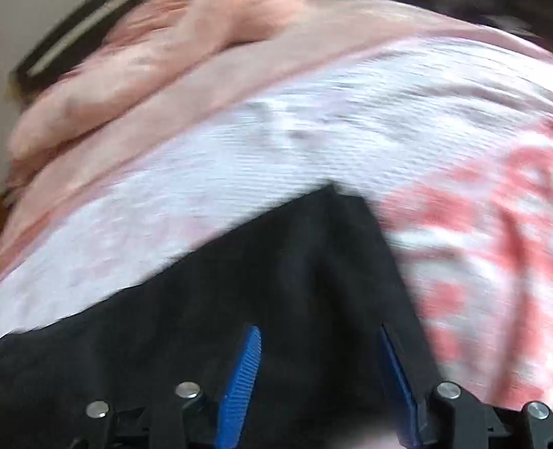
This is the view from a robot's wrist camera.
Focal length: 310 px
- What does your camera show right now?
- A black piece of fabric lies on white and pink patterned bedding with bunched pink cloth behind it, and my gripper's blue-tipped fingers are at the bottom edge.
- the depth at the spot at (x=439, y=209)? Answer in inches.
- 9.8 inches
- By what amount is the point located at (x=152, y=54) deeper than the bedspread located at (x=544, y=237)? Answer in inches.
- 24.5 inches
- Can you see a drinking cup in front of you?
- No, there's no cup in view.
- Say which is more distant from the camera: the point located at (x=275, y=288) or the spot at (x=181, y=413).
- the point located at (x=275, y=288)
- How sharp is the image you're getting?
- It's soft and blurry, so fine detail in the fabrics is hard to make out.
